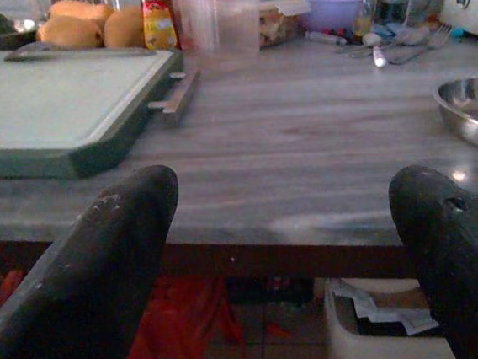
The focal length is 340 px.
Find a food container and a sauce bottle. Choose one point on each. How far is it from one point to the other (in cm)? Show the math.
Food container: pixel (281, 10), depth: about 51.3 cm
Sauce bottle: pixel (161, 35), depth: about 48.8 cm
Offset across the image: about 17.8 cm
Depth offset = 51.3 - 48.8 = 2.5 cm
Straight-line distance = sqrt(offset across the image^2 + depth offset^2) = sqrt(17.8^2 + 2.5^2) = 18.0 cm
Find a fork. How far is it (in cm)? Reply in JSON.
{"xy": [438, 40], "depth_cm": 57.7}
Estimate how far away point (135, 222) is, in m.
0.072
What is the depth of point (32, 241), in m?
0.207
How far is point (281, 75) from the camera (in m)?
0.433
